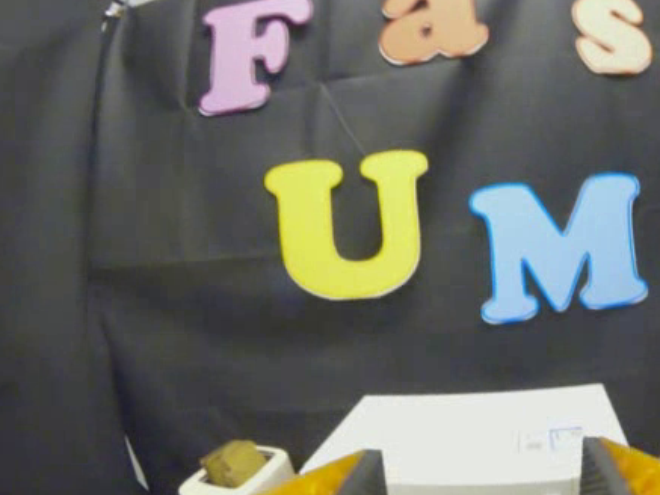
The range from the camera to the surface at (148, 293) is 42.7 in.
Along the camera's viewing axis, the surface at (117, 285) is 43.2 in out.
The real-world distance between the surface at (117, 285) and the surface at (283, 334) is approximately 17.2 in.
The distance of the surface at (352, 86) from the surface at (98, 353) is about 36.8 in.
